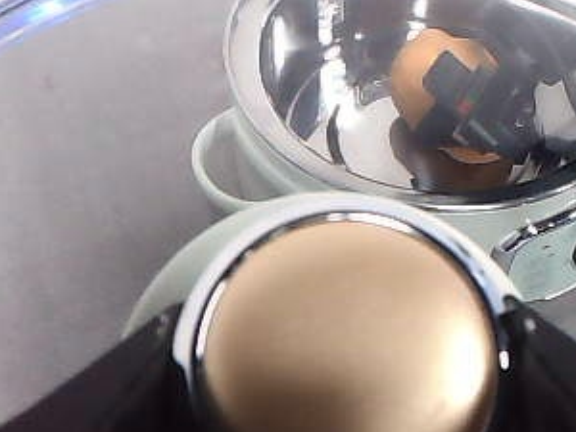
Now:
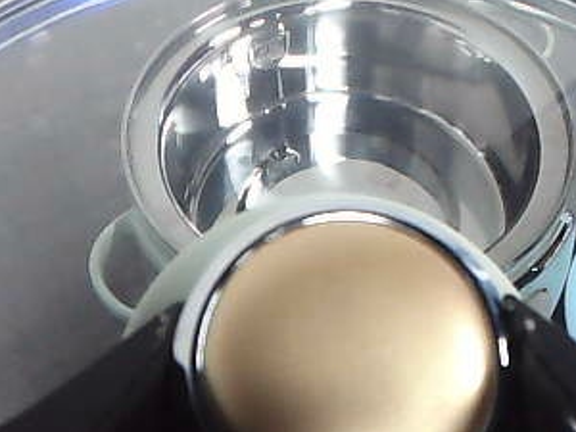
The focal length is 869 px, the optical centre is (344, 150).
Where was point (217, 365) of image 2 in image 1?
moved
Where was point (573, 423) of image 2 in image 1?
on the gripper
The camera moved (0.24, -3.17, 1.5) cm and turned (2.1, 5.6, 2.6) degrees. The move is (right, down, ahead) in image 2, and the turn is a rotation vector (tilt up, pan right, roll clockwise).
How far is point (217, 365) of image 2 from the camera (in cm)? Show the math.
In image 1: it moved, so can't triangulate
Estimated depth ~ 10.7 cm
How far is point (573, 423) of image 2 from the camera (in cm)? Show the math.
In image 1: it moves with the camera, so can't triangulate
Estimated depth ~ 9.4 cm
